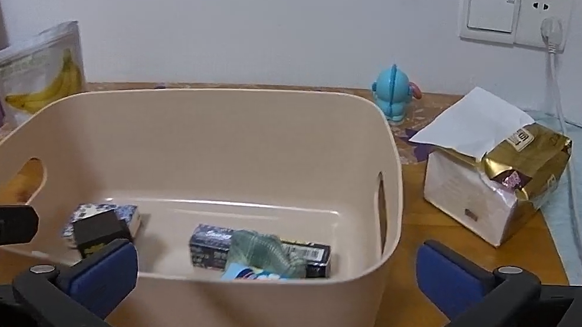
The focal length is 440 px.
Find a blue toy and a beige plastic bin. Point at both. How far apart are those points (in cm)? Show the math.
Blue toy: pixel (393, 91), depth ≈ 53.1 cm
Beige plastic bin: pixel (291, 165), depth ≈ 37.7 cm
Difference across the image ≈ 15.2 cm
Depth difference = 53.1 − 37.7 = 15.4 cm
Straight-line distance = √(difference across the image² + depth difference²) = √(15.2² + 15.4²) = 21.6 cm
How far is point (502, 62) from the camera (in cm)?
58.8
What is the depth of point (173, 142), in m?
0.387
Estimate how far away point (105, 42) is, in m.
0.673
